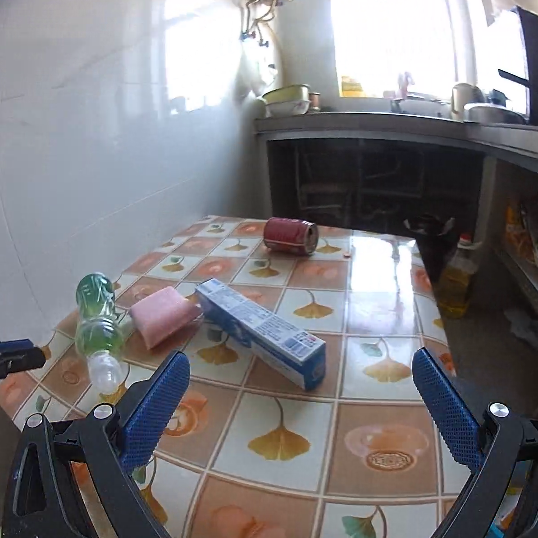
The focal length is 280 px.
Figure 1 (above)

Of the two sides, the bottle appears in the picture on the left.
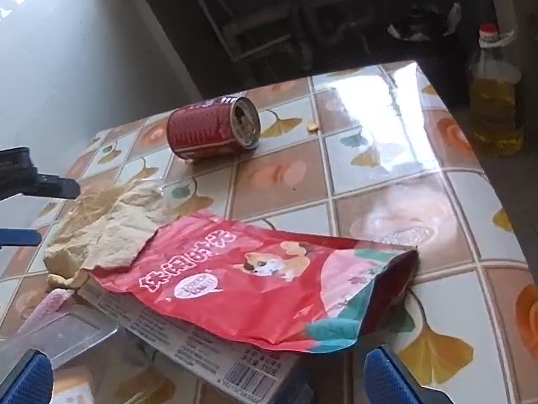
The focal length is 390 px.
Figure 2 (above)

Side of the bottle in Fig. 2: right.
